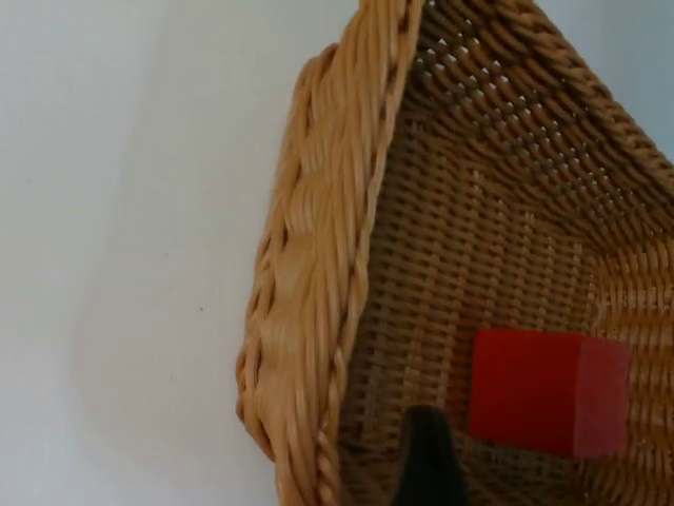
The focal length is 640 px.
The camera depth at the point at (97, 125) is 0.190 metres.
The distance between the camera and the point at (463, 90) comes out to 0.243 metres.
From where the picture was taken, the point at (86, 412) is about 0.187 metres away.
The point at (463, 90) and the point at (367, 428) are 0.129 metres apart.
